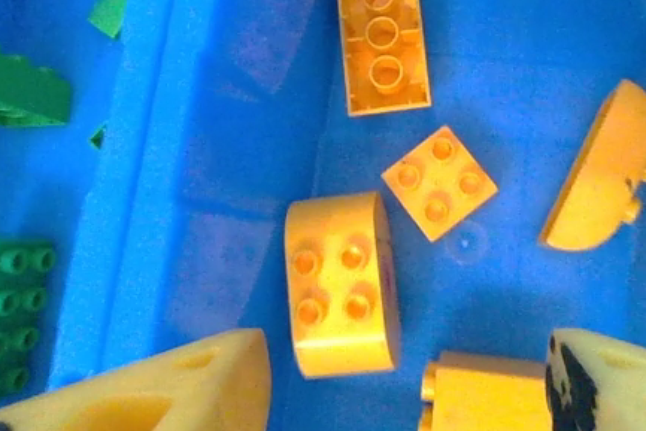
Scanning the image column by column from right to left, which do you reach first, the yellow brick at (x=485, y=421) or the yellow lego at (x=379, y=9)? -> the yellow brick
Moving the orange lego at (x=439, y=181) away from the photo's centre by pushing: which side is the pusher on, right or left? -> left
